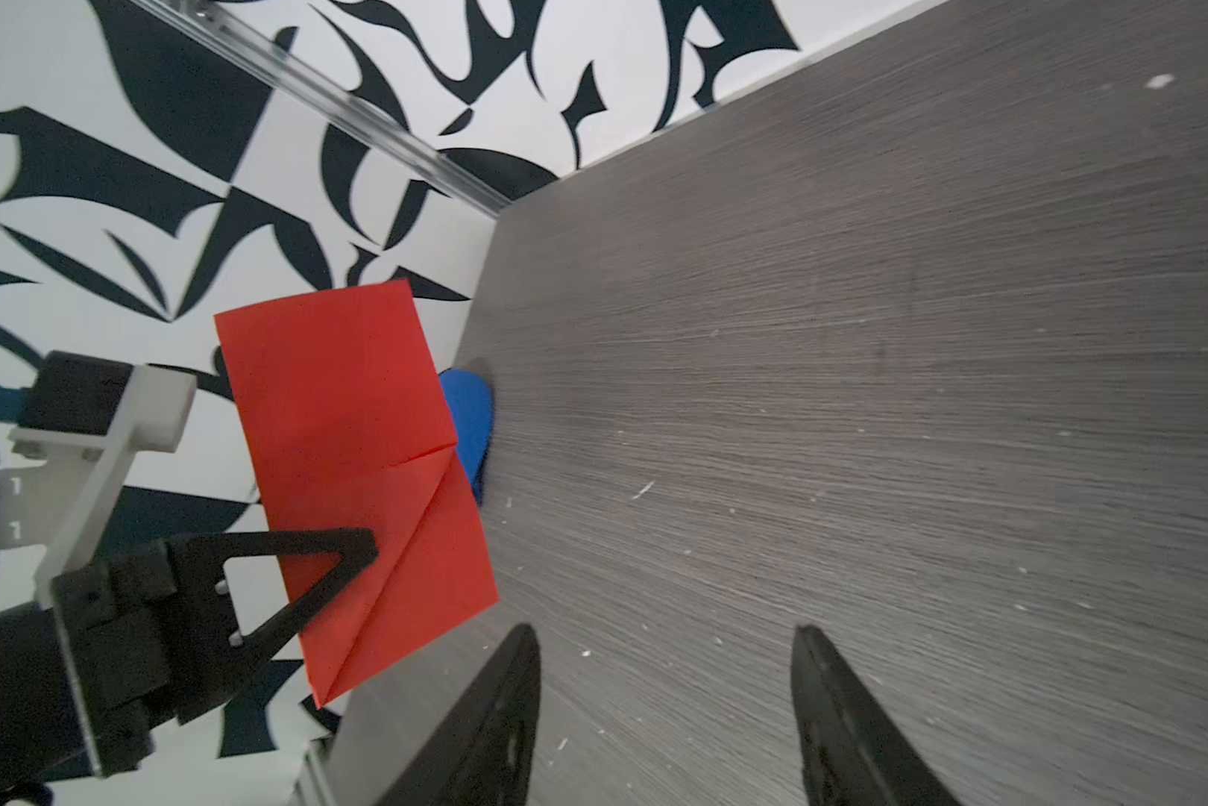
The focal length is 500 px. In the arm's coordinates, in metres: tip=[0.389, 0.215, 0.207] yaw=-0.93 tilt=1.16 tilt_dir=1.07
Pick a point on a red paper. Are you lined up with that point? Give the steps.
Red paper: at (346, 422)
Where the gripper would land, going straight down: (967, 657)
Error right in the picture ≈ -0.226 m
Error up in the picture ≈ 0.108 m
Picture right, in the arm's axes = (cos(yaw), sin(yaw)) = (cos(-0.93), sin(-0.93)) = (0.598, -0.802)
Picture up, in the arm's axes = (-sin(yaw), cos(yaw)) = (0.802, 0.598)
Move = error right * picture right + error up * picture up = -0.226 * (0.598, -0.802) + 0.108 * (0.802, 0.598) = (-0.049, 0.246) m
New position = tip + move = (0.389, 0.215) + (-0.049, 0.246) = (0.340, 0.461) m
Length of the move = sqrt((-0.049)^2 + 0.246^2) = 0.251 m
Lined up (within 0.02 m)? 0.251 >= 0.02, so no
